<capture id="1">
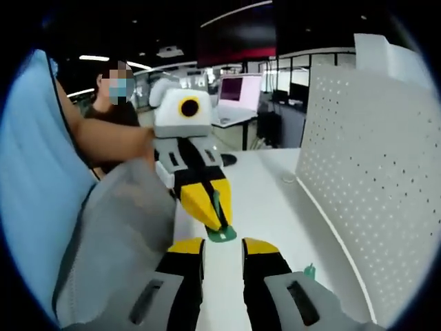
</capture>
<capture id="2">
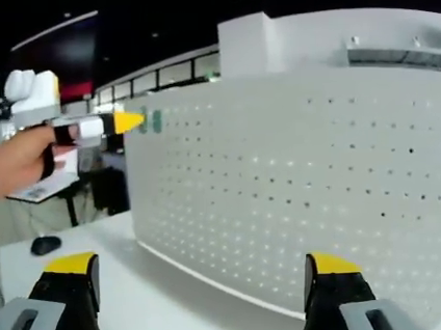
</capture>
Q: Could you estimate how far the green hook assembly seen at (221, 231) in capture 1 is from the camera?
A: Measured from the camera, the green hook assembly seen at (221, 231) in capture 1 is 11.9 centimeters away.
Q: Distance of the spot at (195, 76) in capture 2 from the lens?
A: Measured from the camera, the spot at (195, 76) in capture 2 is 402.1 centimeters away.
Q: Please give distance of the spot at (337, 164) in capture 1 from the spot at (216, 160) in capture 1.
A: The distance from the spot at (337, 164) in capture 1 to the spot at (216, 160) in capture 1 is 29.1 centimeters.
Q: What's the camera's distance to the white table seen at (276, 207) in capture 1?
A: The depth at the white table seen at (276, 207) in capture 1 is 36.4 centimeters.
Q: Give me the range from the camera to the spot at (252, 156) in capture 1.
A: The spot at (252, 156) in capture 1 lies at roughly 59.6 centimeters from the camera.
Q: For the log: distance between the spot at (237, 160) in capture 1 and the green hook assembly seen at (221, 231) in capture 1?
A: The distance separating the spot at (237, 160) in capture 1 and the green hook assembly seen at (221, 231) in capture 1 is roughly 46.7 centimeters.
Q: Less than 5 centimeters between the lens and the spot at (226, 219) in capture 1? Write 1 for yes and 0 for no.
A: 0
